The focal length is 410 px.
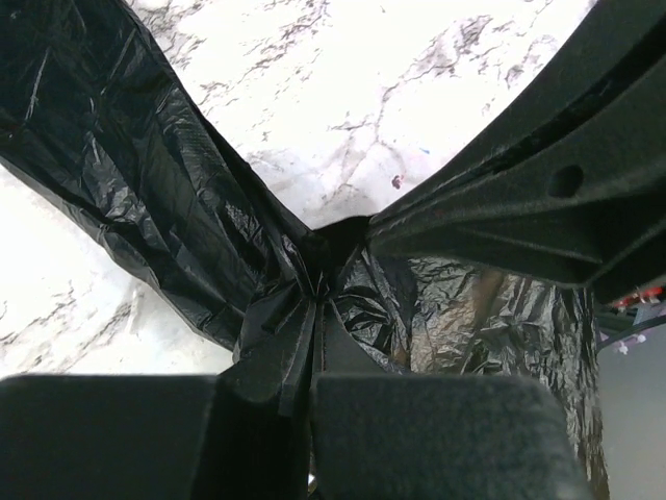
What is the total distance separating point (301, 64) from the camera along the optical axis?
0.856ft

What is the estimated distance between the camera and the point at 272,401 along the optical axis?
0.06 metres

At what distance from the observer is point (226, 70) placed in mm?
239

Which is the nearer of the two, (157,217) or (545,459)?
(545,459)

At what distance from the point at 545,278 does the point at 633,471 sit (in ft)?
1.64

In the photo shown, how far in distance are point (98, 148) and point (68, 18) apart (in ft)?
0.22

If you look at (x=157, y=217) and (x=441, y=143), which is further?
(x=441, y=143)

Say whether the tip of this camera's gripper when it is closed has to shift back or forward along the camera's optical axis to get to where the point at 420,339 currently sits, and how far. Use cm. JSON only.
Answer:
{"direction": "forward", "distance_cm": 3.2}

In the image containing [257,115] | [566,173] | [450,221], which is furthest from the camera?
[257,115]

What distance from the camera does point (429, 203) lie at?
0.456 feet

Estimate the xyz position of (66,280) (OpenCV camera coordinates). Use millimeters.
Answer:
(-140, 13, 209)

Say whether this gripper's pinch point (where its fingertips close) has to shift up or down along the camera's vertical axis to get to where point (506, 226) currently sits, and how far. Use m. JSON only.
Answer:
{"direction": "up", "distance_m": 0.028}

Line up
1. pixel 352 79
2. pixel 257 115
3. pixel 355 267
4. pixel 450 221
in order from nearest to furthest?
pixel 450 221
pixel 355 267
pixel 257 115
pixel 352 79

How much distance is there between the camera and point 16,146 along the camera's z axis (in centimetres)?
17.9

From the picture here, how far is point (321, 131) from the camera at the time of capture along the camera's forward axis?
271mm

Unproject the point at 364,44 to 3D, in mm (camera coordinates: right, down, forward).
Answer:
(20, -146, 282)

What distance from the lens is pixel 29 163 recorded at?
179mm

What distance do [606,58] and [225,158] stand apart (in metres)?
0.12

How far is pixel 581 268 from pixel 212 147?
0.467 ft

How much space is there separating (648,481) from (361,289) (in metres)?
0.57

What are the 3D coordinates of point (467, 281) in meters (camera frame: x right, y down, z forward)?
(0.063, 0.013, 0.195)

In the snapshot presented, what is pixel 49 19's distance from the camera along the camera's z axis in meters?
0.19

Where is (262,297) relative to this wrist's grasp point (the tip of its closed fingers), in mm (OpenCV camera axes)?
(-21, -3, 4)

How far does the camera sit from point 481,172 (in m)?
0.12

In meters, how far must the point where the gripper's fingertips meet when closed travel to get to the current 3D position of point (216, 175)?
0.06

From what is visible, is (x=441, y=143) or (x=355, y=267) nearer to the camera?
(x=355, y=267)

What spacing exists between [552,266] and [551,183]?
56 millimetres
